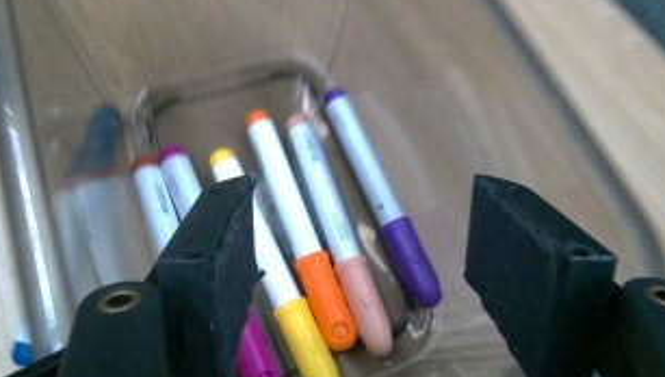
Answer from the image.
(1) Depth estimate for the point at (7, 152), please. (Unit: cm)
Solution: 11.9 centimeters from the camera.
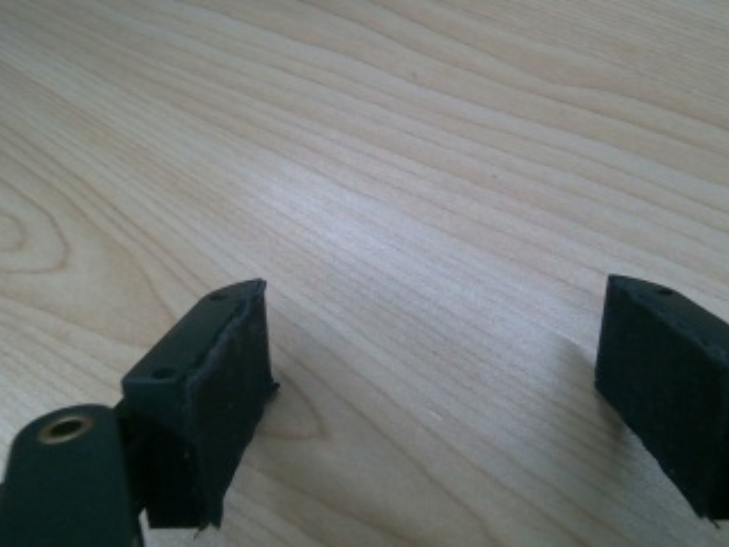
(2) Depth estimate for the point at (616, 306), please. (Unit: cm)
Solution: 8.2 centimeters from the camera.
